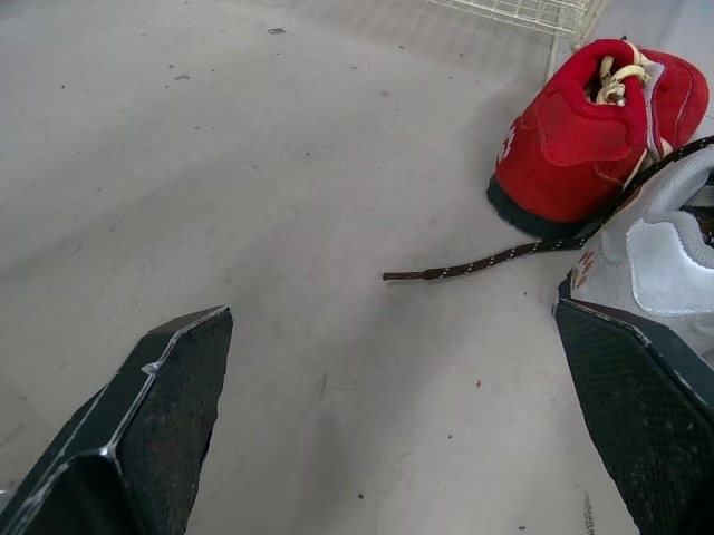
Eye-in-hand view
Which is nearer in depth, the point at (317, 453) or the point at (598, 149)?
The point at (317, 453)
Verify: the point at (560, 508) has smaller depth from the camera than the point at (61, 200). Return a boolean.
True
Please determine how far apart the point at (598, 149) and the point at (61, 200) are.
22.1 centimetres
Tell me if the point at (177, 474) is farther away than the point at (37, 336). Return a boolean.
False
How far from the camera would you say the point at (407, 336) is?
16.1 centimetres
Any idea how far the point at (407, 336) is from the point at (560, 508)?
7.1 centimetres
